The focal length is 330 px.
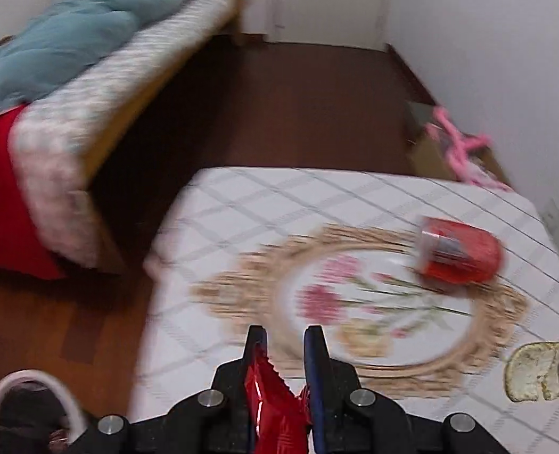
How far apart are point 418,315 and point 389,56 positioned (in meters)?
2.444

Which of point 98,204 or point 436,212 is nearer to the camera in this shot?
point 436,212

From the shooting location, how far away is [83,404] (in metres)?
0.601

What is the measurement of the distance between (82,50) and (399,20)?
2081 millimetres

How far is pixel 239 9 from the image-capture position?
6.479ft

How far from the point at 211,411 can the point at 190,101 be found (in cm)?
168.2

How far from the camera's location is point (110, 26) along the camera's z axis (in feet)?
2.459

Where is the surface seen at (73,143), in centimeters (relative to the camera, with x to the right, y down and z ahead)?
(-39.9, -16.9, 53.2)

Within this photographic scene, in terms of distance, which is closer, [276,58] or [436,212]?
[436,212]

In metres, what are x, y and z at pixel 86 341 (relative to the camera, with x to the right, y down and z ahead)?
(-0.509, 0.292, 0.711)

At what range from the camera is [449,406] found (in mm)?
252

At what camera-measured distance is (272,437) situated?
6.2 centimetres

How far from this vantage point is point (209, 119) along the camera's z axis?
140.5 cm

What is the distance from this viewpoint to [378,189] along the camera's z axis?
1.489 feet

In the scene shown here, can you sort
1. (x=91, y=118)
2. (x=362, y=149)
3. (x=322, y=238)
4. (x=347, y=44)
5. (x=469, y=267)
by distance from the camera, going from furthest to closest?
(x=347, y=44) > (x=362, y=149) > (x=91, y=118) > (x=322, y=238) > (x=469, y=267)

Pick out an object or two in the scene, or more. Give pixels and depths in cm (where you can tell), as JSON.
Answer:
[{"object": "pink toy", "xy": [457, 144], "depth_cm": 100.7}, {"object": "blue blanket", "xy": [68, 32], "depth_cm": 63.5}, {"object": "red soda can", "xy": [459, 250], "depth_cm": 31.4}, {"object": "flowered tablecloth", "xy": [387, 219], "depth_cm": 41.5}, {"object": "white-rimmed bin", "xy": [25, 426]}]

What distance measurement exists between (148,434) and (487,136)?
1320 millimetres

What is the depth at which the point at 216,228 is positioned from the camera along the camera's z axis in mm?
399
